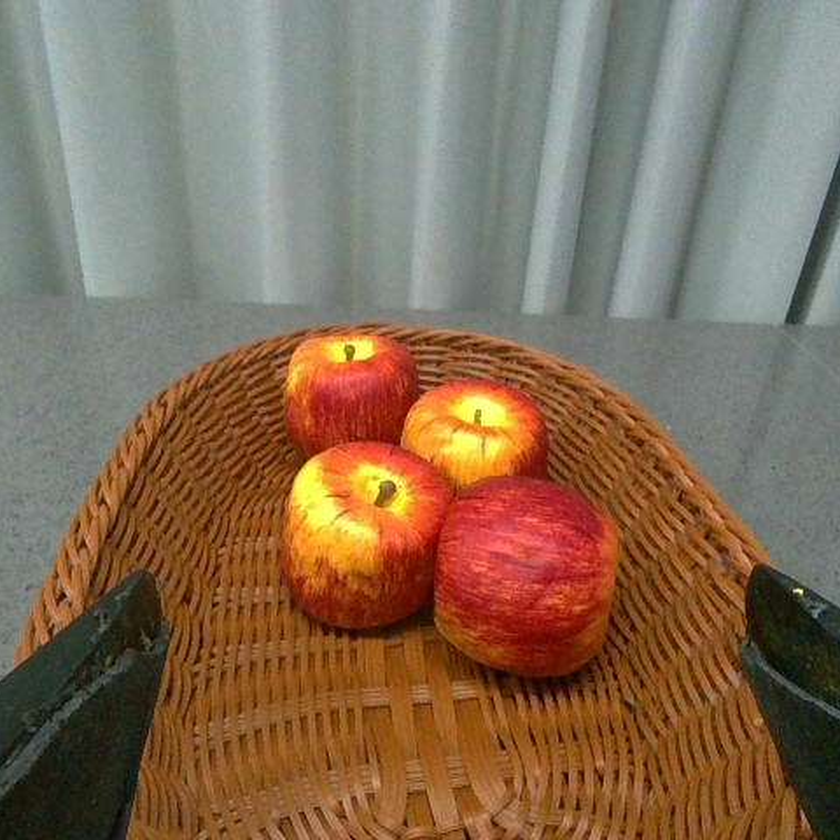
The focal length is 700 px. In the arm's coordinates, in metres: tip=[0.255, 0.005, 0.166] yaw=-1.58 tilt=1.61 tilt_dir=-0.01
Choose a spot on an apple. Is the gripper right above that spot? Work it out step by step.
Apple: at (527, 552)
Spot straight below the gripper: below the image
Offset right in the image ~ 0.041 m
Offset up in the image ~ 0.101 m
Image right, in the arm's axes = (cos(yaw), sin(yaw)) = (cos(-1.58), sin(-1.58)) = (-0.009, -1.000)
Image up, in the arm's axes = (-sin(yaw), cos(yaw)) = (1.000, -0.009)
Move = offset right * image right + offset up * image up = 0.041 * (-0.009, -1.000) + 0.101 * (1.000, -0.009) = (0.101, -0.042) m
New position = tip + move = (0.255, 0.005) + (0.101, -0.042) = (0.356, -0.037) m
Length of the move = sqrt(0.101**2 + (-0.042)**2) = 0.109 m
Lined up (within 0.02 m)? 0.109 >= 0.02, so no
